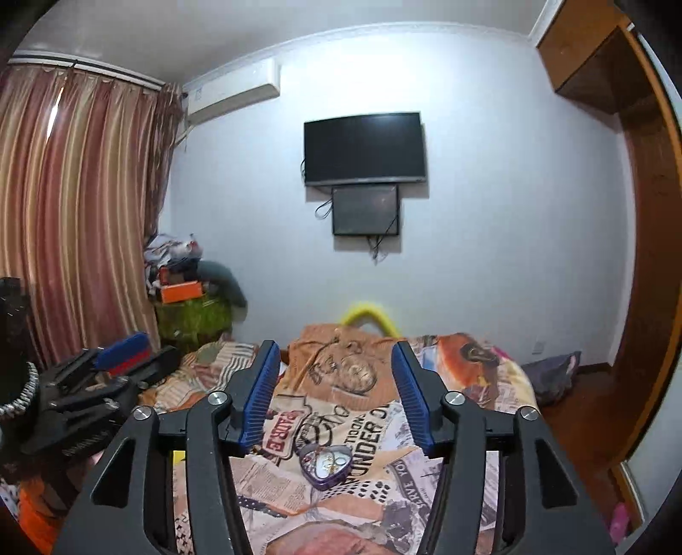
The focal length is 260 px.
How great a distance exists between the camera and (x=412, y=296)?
5.043 ft

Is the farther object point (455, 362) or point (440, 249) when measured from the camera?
point (440, 249)

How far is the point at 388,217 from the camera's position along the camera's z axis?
1419mm

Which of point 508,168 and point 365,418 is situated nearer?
point 365,418

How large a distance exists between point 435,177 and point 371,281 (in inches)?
29.23

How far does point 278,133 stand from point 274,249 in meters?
0.815

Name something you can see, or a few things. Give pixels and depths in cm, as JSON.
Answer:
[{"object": "television", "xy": [365, 147], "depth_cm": 137.4}, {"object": "purple heart-shaped tin", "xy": [326, 465], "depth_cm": 39.5}]

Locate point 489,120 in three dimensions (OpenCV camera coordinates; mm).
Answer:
(959, -989, 1168)

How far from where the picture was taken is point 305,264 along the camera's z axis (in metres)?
1.695

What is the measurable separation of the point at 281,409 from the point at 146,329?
1.472m

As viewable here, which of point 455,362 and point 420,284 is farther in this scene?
point 420,284

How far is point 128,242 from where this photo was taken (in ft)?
4.800

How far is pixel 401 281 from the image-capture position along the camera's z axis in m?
1.541

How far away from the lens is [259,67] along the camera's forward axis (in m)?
1.354

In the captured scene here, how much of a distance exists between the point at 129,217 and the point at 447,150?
2196 millimetres

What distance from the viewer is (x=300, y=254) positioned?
169.0 cm

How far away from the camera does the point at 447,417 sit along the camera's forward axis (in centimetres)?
6.9

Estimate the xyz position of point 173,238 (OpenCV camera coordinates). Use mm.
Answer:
(-1288, -356, 1835)
